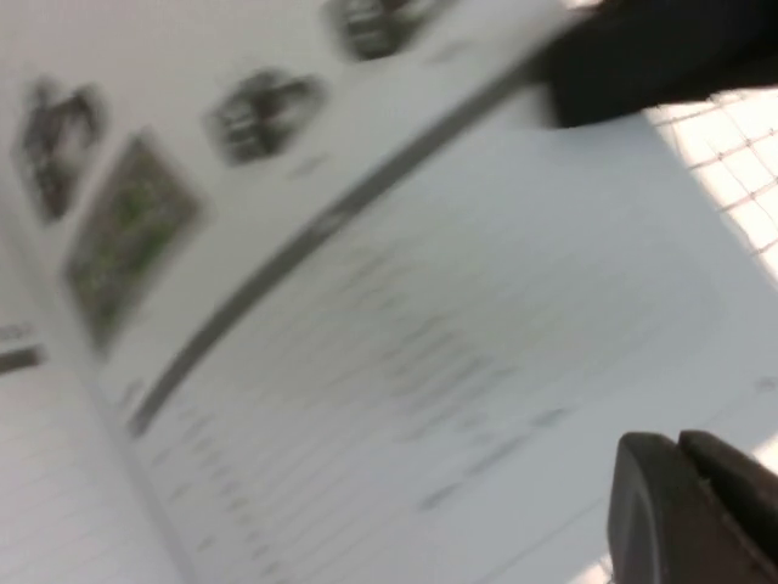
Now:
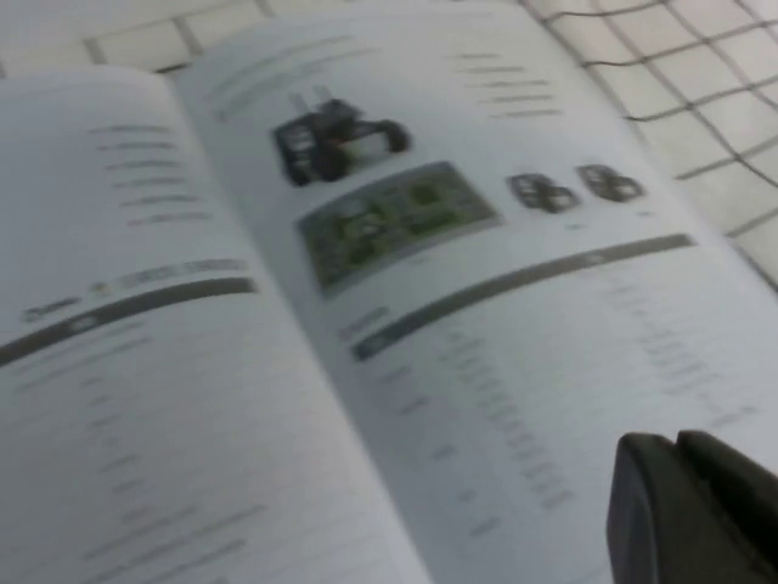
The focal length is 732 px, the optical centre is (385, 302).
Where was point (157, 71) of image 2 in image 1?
out of view
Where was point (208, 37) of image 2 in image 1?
out of view
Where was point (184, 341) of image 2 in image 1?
out of view
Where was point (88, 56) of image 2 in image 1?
out of view
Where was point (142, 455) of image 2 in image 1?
out of view
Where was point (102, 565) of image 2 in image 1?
out of view
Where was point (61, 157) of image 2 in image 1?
out of view
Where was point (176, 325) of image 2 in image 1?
out of view
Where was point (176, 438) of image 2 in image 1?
out of view
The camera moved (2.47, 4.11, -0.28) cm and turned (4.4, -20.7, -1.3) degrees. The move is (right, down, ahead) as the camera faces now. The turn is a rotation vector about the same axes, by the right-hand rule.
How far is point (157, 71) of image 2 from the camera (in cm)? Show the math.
Match in image 1: out of view, so can't triangulate
Estimated depth ≈ 40.9 cm
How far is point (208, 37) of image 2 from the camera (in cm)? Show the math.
Match in image 1: out of view, so can't triangulate
Estimated depth ≈ 42.0 cm
